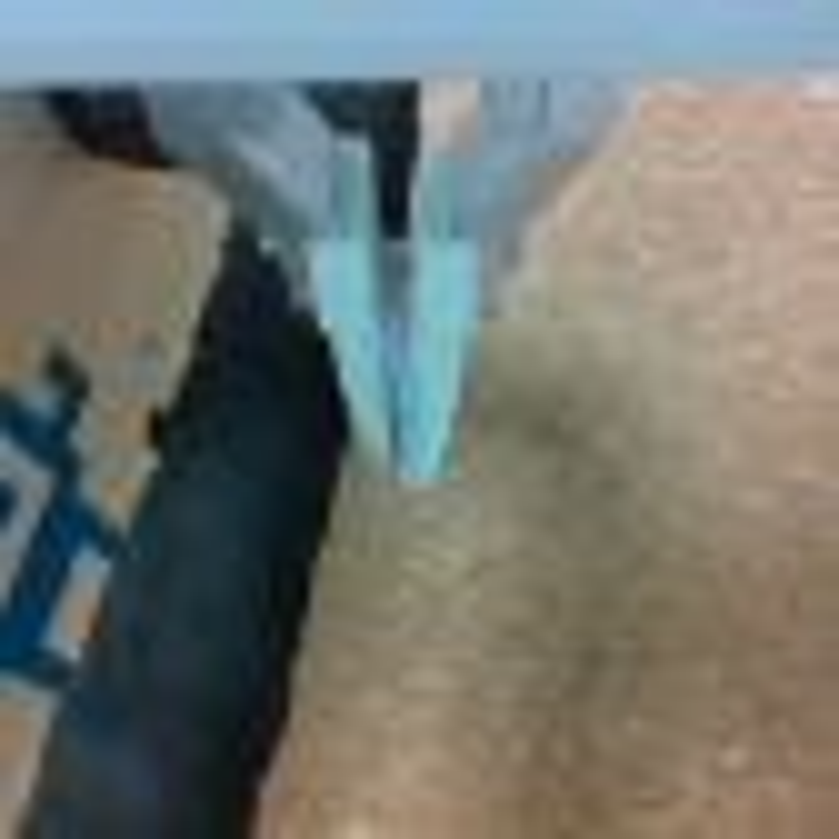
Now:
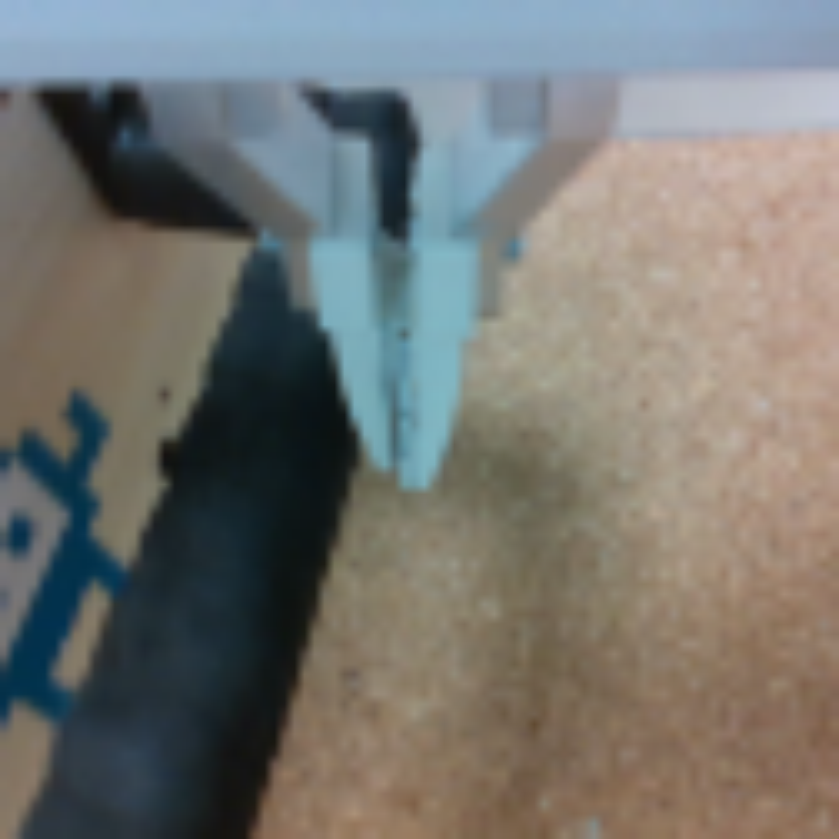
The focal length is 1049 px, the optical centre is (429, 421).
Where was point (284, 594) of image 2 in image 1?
moved
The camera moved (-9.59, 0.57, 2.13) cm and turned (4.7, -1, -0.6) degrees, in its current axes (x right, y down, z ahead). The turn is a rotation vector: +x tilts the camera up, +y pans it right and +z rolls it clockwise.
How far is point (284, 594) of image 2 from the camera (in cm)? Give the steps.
In image 1: it moved, so can't triangulate
Depth ~ 17.1 cm
